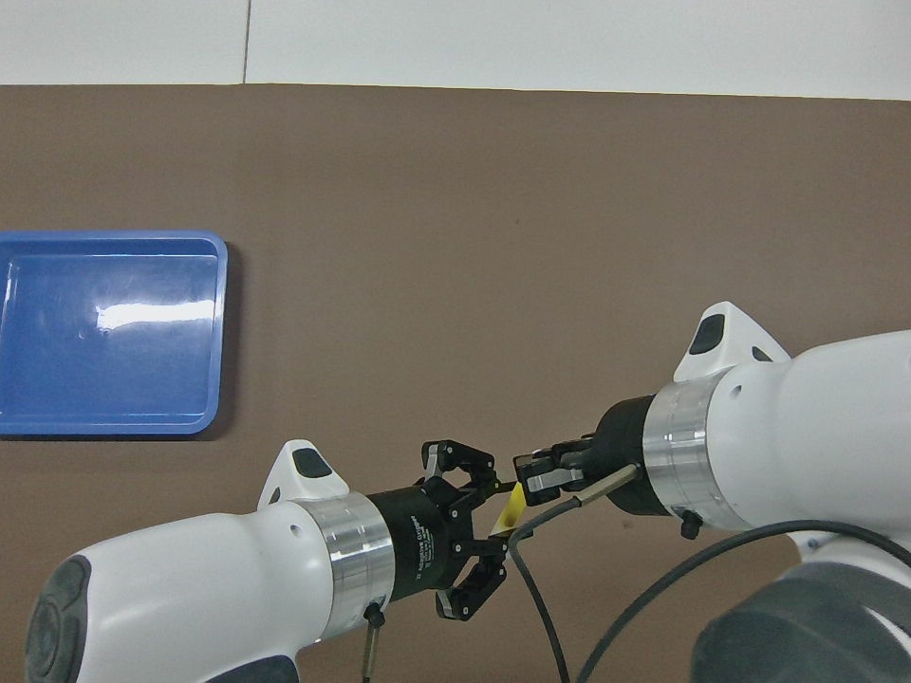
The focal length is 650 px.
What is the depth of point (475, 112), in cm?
93.0
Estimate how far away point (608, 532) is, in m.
0.848
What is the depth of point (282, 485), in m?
0.447
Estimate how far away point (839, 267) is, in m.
0.898
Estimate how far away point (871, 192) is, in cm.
92.4
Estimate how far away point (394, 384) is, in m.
0.874
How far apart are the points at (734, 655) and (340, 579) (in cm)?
23.2
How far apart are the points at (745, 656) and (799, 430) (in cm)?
9.6
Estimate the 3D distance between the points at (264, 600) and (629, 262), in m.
0.672
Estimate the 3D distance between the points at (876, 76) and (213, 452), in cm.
106.3
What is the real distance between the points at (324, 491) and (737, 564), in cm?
62.4
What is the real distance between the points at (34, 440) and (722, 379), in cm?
90.6
